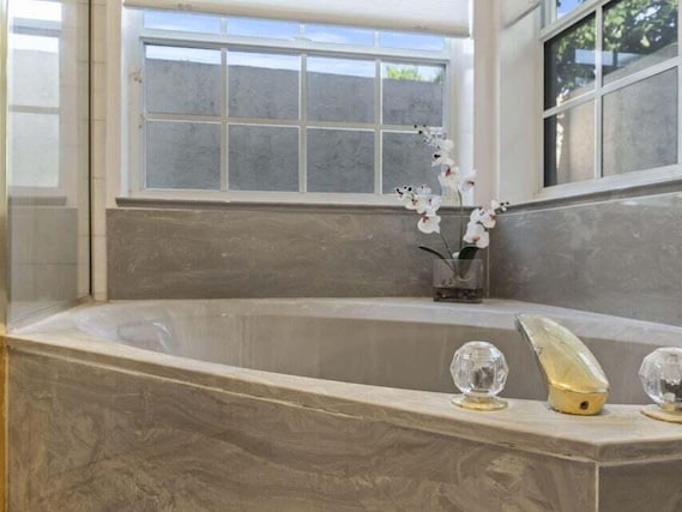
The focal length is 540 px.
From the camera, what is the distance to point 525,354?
124cm

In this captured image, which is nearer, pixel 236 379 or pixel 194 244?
pixel 236 379

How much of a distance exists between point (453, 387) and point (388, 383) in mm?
167

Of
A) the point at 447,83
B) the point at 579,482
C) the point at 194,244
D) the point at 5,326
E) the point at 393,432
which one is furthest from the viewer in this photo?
the point at 447,83

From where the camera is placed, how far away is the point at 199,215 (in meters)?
1.66

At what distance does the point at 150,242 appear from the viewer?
164 cm

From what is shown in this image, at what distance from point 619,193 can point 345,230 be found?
801 mm

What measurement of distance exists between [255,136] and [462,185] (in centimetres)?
74

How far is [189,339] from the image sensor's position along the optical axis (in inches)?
56.2

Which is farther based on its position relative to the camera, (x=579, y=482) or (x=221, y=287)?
(x=221, y=287)

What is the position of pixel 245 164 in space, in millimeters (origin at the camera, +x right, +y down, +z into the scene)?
(-339, -321, 1883)

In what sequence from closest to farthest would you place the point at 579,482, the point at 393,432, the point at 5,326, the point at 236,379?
the point at 579,482, the point at 393,432, the point at 236,379, the point at 5,326

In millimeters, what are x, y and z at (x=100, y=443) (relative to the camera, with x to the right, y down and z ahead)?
(-348, 270, 765)

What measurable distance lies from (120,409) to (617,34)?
5.03 feet

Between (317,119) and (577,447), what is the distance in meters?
1.64

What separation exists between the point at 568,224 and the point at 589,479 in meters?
1.08

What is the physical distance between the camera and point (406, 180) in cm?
200

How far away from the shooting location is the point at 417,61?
201cm

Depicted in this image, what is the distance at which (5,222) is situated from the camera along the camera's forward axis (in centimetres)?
105

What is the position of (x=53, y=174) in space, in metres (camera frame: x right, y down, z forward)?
(-0.73, -0.21, 1.34)

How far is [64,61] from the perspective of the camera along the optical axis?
1.45m

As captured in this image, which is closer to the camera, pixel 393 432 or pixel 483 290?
pixel 393 432

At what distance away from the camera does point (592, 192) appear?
1337mm
